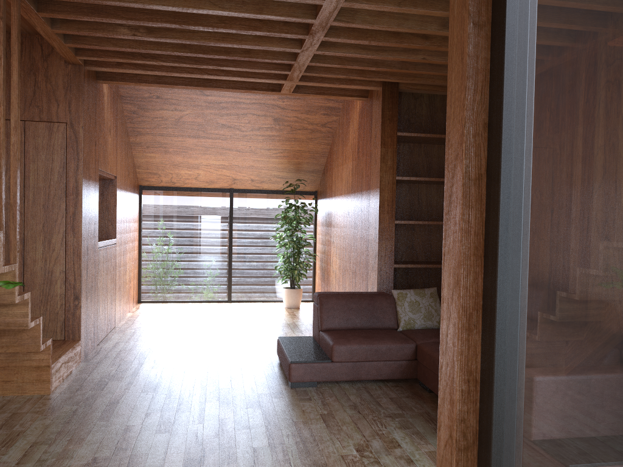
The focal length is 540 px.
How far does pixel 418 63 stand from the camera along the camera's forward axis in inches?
161

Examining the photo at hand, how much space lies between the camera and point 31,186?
161 inches

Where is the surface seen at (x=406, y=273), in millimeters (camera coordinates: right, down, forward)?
(813, 348, 5112)

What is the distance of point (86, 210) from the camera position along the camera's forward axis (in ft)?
14.1

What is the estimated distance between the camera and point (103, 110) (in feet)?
15.9

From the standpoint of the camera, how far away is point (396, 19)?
3175 mm

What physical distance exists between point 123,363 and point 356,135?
9.90ft

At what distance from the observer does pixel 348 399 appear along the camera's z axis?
11.4ft

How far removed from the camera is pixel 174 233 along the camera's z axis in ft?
23.7

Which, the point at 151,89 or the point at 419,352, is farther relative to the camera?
the point at 151,89

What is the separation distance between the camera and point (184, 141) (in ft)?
21.0

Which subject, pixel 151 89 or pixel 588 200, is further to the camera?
pixel 151 89

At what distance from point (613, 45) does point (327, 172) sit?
19.7 ft

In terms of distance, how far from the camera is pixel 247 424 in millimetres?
3004

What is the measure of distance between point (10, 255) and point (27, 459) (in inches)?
42.0

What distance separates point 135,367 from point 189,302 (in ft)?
10.5

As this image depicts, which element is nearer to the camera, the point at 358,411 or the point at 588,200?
the point at 588,200

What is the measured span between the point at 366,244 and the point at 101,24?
2.79m

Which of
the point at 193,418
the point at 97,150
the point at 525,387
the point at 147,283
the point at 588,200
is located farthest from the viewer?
the point at 147,283

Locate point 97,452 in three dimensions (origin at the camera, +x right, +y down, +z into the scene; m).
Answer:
(-1.08, 1.04, 2.61)

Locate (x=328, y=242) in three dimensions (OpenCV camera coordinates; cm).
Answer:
(11, 8, 669)

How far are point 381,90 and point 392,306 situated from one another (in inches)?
71.6

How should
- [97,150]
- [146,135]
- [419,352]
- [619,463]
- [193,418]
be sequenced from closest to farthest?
[619,463] < [193,418] < [419,352] < [97,150] < [146,135]
